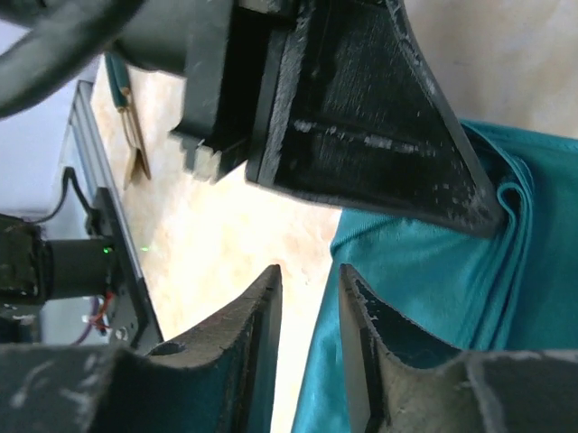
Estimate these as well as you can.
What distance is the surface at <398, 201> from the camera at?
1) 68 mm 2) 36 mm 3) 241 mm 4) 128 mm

4

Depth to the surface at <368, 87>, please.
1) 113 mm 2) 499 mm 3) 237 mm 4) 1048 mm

1

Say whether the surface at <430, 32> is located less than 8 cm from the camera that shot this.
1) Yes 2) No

2

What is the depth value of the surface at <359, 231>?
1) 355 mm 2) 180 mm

2

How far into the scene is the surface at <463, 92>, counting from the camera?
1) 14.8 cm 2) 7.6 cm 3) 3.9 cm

1

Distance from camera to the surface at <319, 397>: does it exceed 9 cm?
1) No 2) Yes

2

